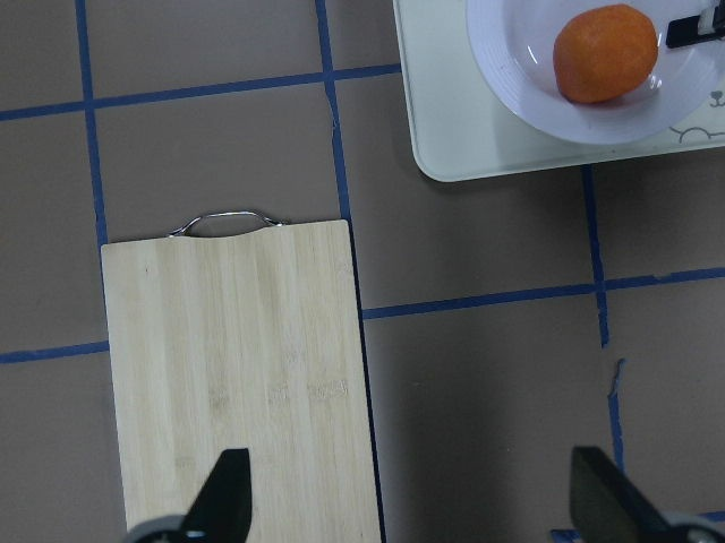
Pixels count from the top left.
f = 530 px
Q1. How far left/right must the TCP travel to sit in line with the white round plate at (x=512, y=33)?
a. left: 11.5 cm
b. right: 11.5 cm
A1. b

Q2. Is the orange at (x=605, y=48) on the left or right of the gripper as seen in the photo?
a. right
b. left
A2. a

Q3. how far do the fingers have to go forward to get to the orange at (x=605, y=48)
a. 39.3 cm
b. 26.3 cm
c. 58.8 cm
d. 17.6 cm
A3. b

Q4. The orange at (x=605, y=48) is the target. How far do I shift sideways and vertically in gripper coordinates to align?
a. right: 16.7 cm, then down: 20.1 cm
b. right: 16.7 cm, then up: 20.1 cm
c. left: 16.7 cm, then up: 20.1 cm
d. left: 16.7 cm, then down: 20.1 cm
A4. b

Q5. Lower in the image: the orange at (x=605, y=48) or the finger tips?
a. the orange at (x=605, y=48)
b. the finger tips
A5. b

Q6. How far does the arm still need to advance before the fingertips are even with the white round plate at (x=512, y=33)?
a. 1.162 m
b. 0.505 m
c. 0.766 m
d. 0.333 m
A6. d

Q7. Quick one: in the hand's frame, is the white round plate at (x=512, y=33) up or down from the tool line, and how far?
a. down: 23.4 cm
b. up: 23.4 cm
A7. b

